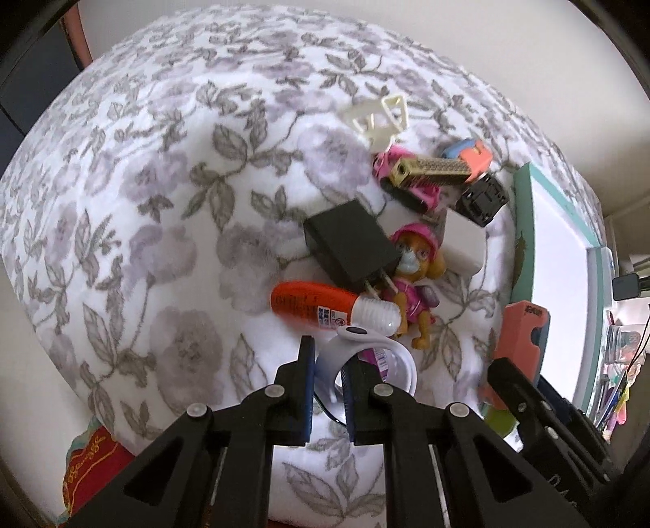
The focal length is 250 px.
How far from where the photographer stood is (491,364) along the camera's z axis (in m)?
0.118

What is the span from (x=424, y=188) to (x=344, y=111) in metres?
0.116

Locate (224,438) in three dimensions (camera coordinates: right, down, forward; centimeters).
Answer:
(-3.1, 4.9, 6.1)

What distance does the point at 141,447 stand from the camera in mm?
123

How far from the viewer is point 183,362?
147mm

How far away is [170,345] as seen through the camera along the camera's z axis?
148 mm

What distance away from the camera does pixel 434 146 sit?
0.216 metres

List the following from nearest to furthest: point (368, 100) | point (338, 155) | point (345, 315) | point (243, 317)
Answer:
point (345, 315)
point (243, 317)
point (338, 155)
point (368, 100)

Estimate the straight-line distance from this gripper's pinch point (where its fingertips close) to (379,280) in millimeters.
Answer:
52

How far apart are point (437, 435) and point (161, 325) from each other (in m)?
0.176

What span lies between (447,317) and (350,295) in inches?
3.80

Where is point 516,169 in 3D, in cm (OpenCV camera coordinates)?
(25.8, -14.6, 23.6)

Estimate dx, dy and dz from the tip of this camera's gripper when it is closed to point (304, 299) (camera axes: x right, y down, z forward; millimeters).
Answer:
(-11, -23, 13)

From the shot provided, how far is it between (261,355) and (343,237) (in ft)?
0.304

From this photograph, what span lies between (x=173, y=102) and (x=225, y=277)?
22.2 cm

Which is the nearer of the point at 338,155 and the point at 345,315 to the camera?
the point at 345,315

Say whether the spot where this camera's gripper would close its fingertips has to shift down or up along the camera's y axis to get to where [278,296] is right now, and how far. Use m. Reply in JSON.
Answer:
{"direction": "up", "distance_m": 0.024}

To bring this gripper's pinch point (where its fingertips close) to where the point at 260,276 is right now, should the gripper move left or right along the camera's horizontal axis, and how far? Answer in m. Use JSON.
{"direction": "left", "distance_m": 0.043}

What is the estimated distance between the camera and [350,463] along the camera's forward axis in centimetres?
14.7

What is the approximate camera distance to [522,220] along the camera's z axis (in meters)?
0.201

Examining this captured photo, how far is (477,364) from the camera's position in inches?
6.92

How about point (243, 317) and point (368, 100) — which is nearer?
point (243, 317)

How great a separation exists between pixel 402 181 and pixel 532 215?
159 millimetres

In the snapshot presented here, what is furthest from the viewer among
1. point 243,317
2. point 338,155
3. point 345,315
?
point 338,155

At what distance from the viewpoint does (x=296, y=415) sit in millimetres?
70

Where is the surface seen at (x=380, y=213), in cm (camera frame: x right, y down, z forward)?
(4.4, -5.2, 18.9)

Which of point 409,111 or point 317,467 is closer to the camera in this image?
point 317,467
